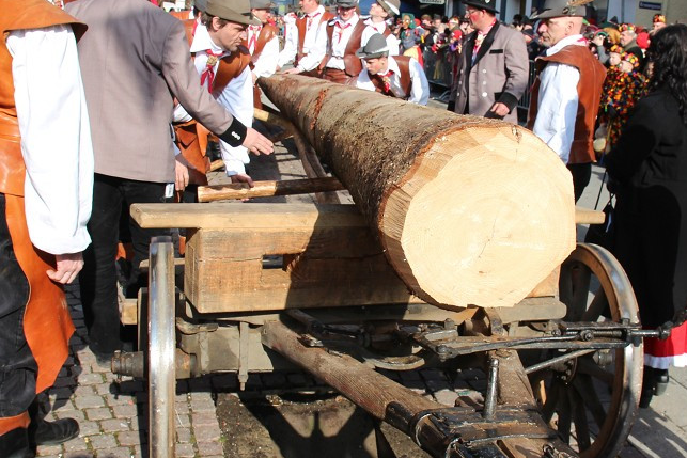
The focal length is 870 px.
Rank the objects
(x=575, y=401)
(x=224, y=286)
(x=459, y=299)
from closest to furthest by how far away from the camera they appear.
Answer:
(x=459, y=299), (x=224, y=286), (x=575, y=401)

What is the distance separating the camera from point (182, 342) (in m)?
3.45

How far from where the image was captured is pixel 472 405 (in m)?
2.52

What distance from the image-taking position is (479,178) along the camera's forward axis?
2370mm

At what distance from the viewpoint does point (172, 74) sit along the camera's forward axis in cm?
422

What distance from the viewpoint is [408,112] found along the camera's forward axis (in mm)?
2922

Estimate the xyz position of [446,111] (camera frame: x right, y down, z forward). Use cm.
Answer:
(34, -39, 286)

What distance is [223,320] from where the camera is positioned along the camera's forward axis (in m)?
3.28

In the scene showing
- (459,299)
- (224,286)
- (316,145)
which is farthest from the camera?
(316,145)

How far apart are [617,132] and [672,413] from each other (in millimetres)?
5659

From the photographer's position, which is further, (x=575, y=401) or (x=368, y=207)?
(x=575, y=401)

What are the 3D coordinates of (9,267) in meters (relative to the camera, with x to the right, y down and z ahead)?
(-1.11, 0.13, 2.94)

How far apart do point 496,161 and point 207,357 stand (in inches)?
59.3

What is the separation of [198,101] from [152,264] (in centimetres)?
113

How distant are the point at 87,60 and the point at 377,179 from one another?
2.14 m

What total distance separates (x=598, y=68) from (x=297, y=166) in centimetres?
498

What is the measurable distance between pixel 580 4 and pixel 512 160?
11.2 ft

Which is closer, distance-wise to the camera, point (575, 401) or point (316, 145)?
point (575, 401)

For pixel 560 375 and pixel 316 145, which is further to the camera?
pixel 316 145

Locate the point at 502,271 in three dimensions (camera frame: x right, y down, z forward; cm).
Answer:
(46, 12, 249)

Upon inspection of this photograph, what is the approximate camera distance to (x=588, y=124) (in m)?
5.34

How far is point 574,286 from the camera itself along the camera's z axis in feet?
13.1

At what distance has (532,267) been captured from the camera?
2.50 m
